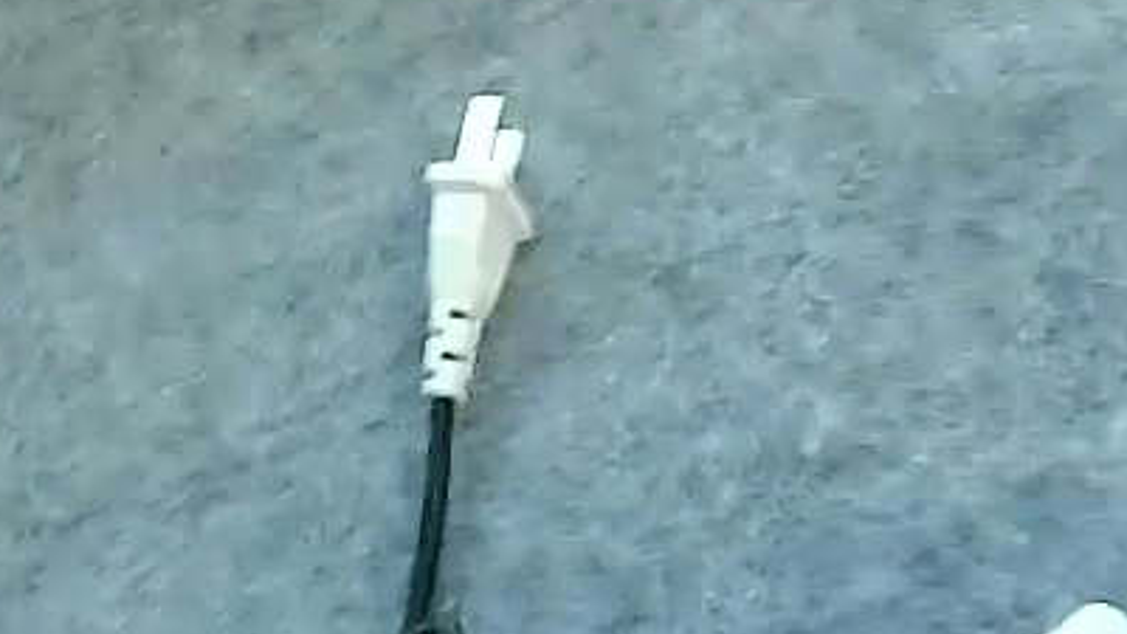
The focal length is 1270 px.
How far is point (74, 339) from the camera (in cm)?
24.2
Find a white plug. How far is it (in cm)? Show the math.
Pixel: (480, 221)
Opposite edges: (428, 247), (513, 248)
Span in the image = sqrt((513 - 428)^2 + (248 - 247)^2) = 85 px
True span ≈ 1.5 cm
Distance = focal length * true span / span in the image = 1270 * 1.5 / 85 = 22.4 cm
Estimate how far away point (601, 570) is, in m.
0.200
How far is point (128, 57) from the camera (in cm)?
26.7
